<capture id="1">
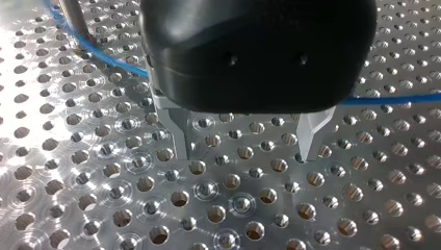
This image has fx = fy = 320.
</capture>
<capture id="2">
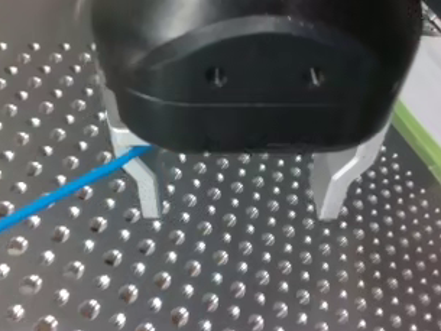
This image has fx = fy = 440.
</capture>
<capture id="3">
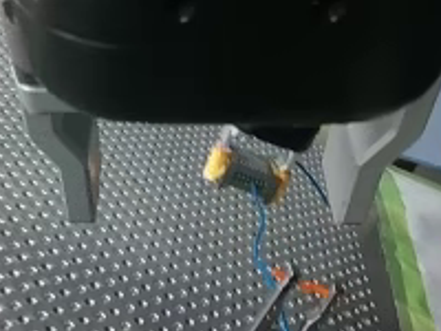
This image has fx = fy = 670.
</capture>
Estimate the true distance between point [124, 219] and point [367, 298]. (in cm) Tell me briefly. That's roughly 25.1 centimetres.
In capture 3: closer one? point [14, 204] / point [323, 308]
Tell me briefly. Point [323, 308] is the nearer one.
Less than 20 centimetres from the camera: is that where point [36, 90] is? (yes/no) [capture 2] No.
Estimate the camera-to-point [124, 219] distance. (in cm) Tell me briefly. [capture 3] About 59.9 centimetres from the camera.
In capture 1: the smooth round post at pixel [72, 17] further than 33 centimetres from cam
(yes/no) No.
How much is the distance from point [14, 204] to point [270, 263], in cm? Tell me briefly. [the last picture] Somewhere around 24.5 centimetres.
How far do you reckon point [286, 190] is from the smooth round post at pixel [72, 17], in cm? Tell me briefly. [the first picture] About 17.5 centimetres.
